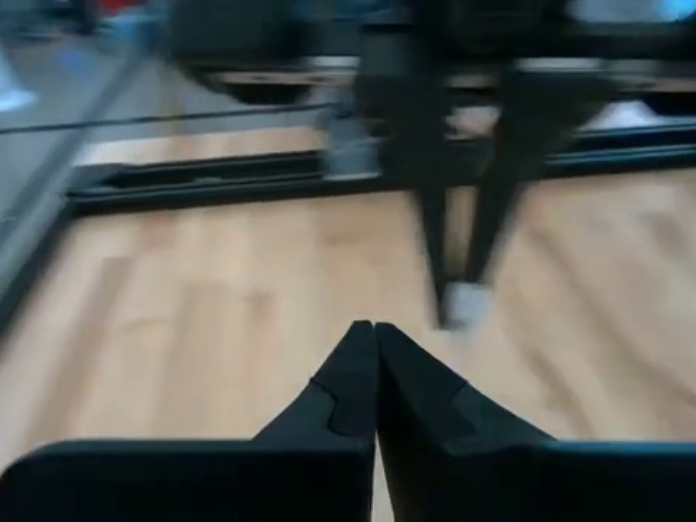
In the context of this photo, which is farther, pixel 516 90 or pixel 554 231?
pixel 554 231

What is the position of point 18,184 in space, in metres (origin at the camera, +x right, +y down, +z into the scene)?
(-1.434, -0.331, 1.986)

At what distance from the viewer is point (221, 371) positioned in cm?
34.6

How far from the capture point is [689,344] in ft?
1.148

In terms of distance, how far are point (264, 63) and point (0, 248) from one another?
1948mm

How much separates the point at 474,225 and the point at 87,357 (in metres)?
0.338

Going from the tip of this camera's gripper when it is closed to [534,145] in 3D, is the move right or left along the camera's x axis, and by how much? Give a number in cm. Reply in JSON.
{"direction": "right", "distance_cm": 4.6}

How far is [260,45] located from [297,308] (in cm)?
28.1

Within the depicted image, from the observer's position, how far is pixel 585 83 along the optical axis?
125 millimetres

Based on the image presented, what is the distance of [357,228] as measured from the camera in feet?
1.544

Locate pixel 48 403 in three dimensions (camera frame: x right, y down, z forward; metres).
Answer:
(-0.217, 0.103, 0.330)

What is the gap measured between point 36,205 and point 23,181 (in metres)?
0.246

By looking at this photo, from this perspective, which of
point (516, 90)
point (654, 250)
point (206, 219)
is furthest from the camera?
point (206, 219)

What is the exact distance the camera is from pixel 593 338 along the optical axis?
1.175 feet

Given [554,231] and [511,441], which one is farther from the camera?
[554,231]

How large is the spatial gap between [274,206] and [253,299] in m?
0.138

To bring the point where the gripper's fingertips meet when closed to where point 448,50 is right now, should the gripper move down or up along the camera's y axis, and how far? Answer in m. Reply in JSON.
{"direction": "up", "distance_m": 0.081}

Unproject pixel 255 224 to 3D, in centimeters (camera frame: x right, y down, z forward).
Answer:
(-9.5, -3.8, 48.4)

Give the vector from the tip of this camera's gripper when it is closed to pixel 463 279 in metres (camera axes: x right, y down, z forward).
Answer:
(0.028, -0.015, 0.036)

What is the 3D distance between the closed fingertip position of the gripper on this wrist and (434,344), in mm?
261

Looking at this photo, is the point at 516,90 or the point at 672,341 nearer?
the point at 516,90

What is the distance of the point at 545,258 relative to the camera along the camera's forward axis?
16.85 inches

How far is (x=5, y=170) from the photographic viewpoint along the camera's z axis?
82.35 inches

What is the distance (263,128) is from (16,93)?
2876 millimetres

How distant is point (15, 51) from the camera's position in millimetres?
3222

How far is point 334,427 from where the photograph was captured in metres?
0.060

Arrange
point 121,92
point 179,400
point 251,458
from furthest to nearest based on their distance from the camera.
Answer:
point 121,92, point 179,400, point 251,458
